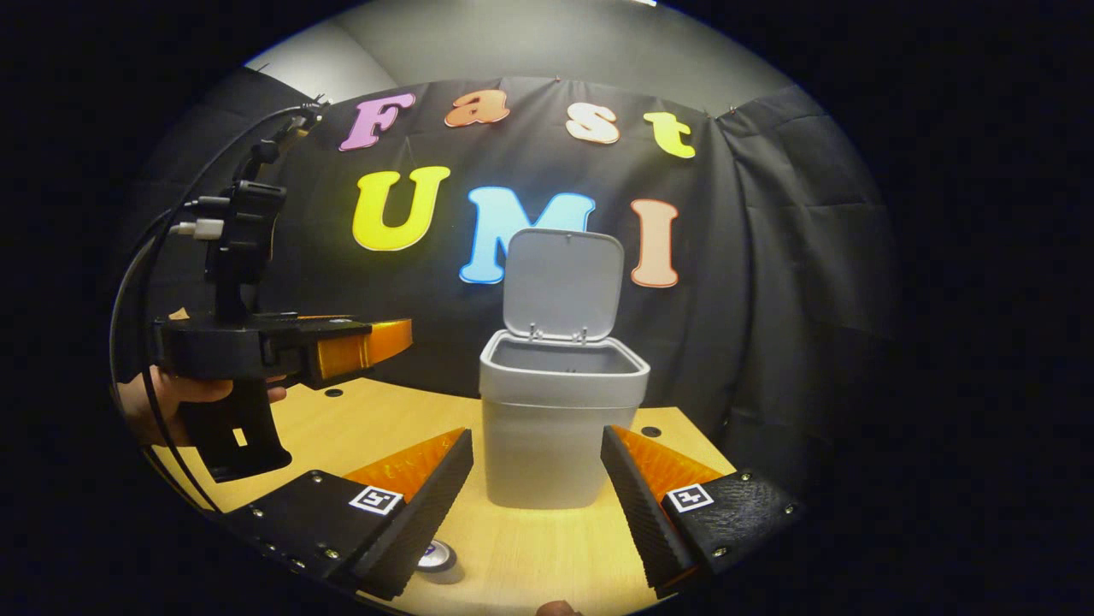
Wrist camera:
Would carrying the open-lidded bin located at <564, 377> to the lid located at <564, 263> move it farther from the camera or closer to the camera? Farther
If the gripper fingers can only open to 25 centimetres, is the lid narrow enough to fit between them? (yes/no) Yes
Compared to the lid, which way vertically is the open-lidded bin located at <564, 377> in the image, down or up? Down
